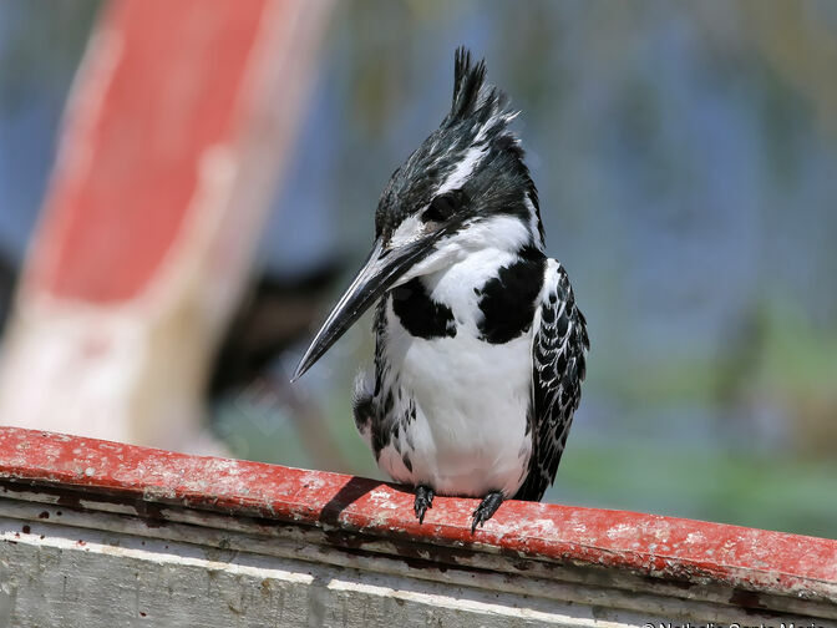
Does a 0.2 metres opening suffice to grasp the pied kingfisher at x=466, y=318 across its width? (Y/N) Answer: Y
